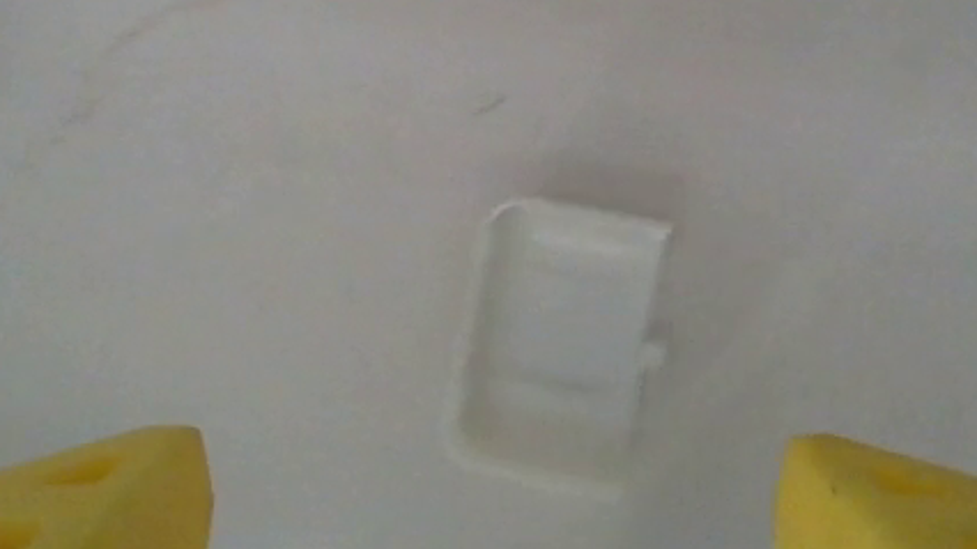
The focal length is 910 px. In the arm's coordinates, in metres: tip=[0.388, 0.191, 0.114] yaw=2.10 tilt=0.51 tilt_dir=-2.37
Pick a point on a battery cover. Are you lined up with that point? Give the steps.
Battery cover: pixel (559, 338)
Going straight down, the gripper lands at: (552, 324)
Offset right in the picture ≈ 0.002 m
Offset up in the picture ≈ -0.002 m
Picture right, in the arm's axes = (cos(yaw), sin(yaw)) = (cos(2.10), sin(2.10)) = (-0.505, 0.863)
Picture up, in the arm's axes = (-sin(yaw), cos(yaw)) = (-0.863, -0.505)
Move = offset right × picture right + offset up × picture up = 0.002 × (-0.505, 0.863) + (-0.002) × (-0.863, -0.505) = (0.001, 0.003) m
New position = tip + move = (0.388, 0.191) + (0.001, 0.003) = (0.389, 0.194) m
Length of the move = √(0.001² + 0.003²) = 0.003 m
Lined up (within 0.02 m)? 0.003 < 0.02, so yes
